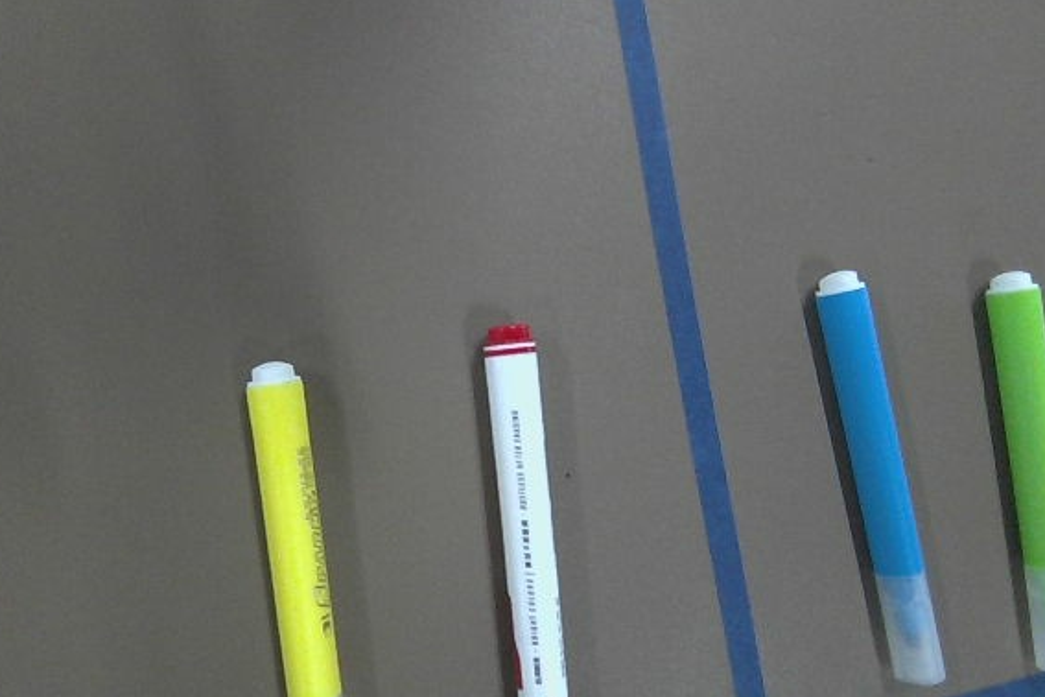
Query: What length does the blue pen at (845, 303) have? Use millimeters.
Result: 136mm
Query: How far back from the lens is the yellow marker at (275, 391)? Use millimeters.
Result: 240mm
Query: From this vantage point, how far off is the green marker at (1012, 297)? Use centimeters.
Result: 27.8cm
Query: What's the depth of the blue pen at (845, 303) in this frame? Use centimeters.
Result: 26.8cm
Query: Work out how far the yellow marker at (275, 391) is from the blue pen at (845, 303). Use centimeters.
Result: 17.6cm
